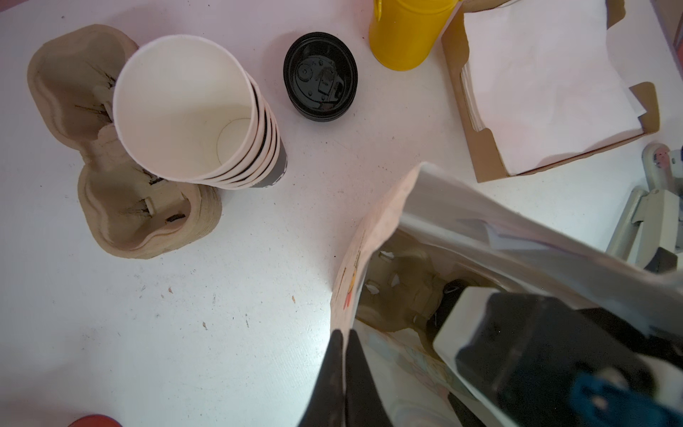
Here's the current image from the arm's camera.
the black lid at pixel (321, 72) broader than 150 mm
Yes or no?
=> No
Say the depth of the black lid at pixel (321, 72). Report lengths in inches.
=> 12.1
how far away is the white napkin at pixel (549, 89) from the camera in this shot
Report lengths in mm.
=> 310
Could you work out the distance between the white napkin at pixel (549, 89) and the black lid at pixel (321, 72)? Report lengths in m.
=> 0.296
